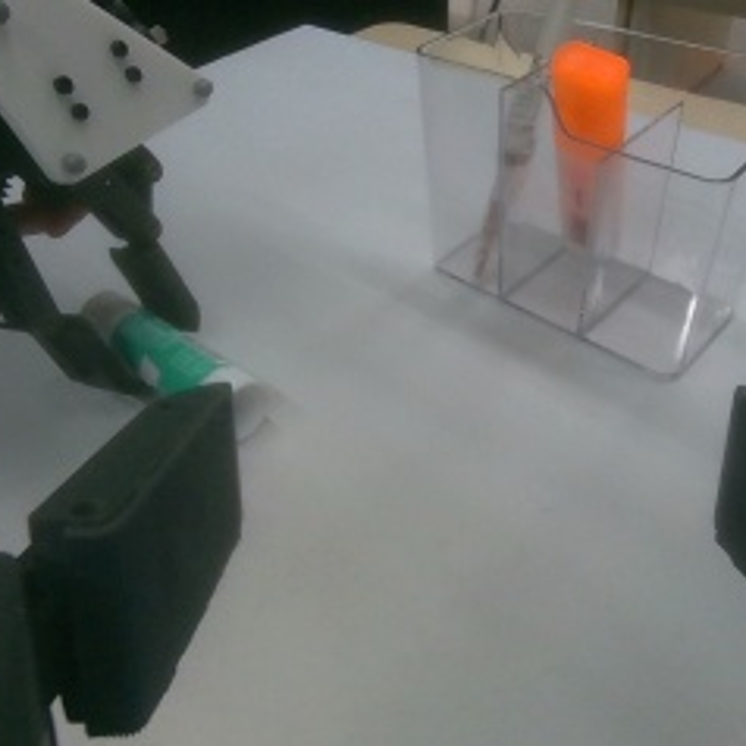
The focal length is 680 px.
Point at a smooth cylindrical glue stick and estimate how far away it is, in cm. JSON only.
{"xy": [173, 365], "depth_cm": 25.7}
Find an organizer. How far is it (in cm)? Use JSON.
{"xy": [631, 283], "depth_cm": 24.9}
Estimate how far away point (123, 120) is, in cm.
19.3
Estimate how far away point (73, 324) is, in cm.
24.5
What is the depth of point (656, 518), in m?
0.22
